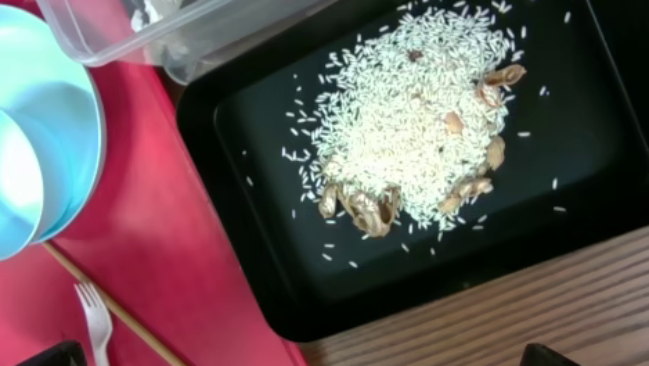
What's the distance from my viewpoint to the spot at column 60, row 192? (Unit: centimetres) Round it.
It's roughly 32cm from the lens.
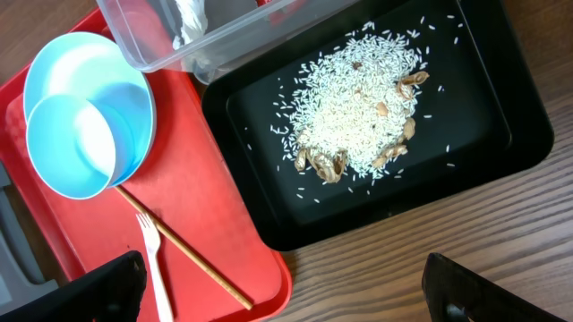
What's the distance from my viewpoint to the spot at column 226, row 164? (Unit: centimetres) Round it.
It's roughly 30cm from the lens.
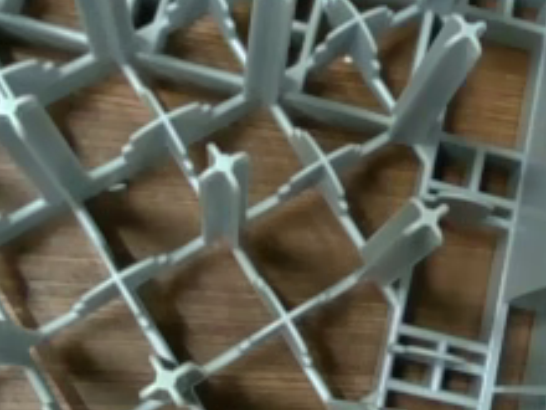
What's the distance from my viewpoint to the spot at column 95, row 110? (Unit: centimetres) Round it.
It's roughly 30cm from the lens.
